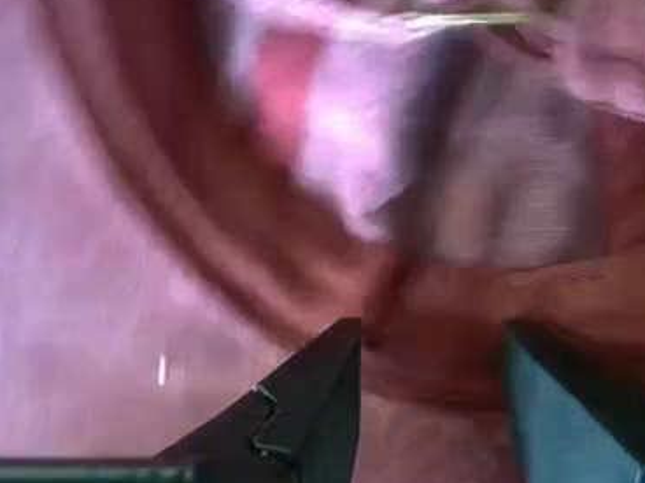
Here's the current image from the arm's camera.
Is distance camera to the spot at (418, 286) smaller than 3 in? nope
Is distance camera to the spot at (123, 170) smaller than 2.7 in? nope
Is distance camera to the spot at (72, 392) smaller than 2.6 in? nope
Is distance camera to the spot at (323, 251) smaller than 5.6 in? yep
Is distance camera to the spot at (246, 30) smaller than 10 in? yep
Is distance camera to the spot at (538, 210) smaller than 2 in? nope
